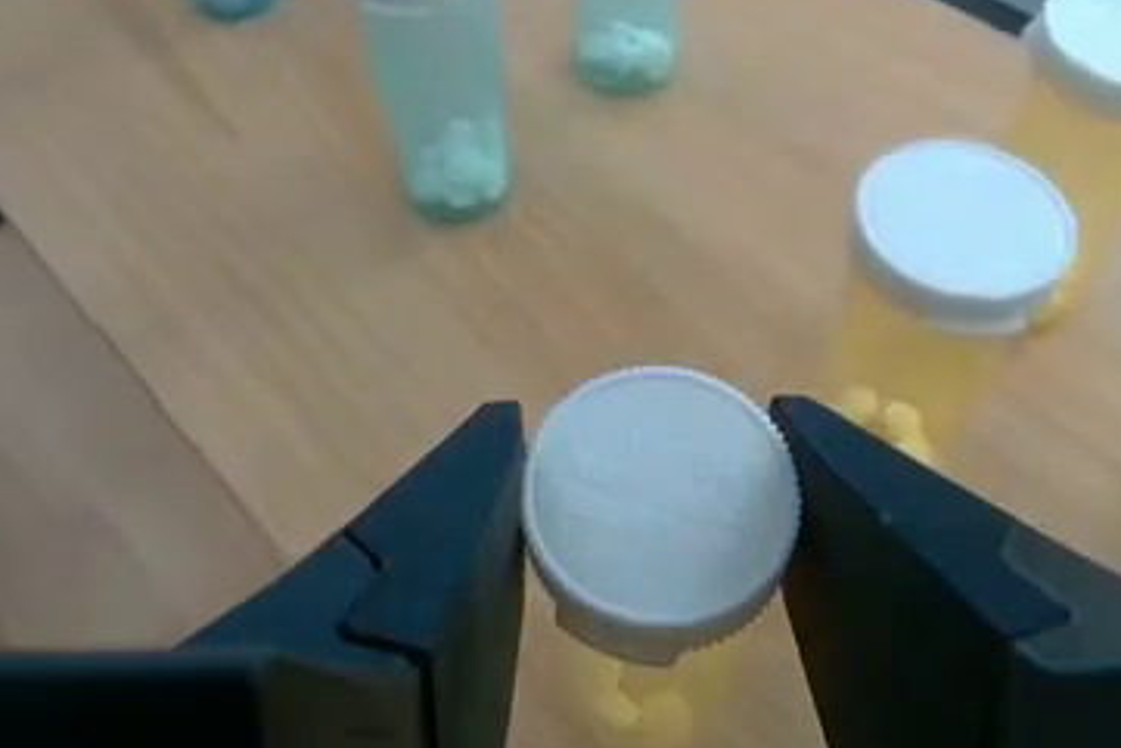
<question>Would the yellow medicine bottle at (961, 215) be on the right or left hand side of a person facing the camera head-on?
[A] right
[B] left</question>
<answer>[B]</answer>
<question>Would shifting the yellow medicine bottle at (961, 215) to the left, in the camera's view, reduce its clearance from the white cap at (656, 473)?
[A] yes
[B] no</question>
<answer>[A]</answer>
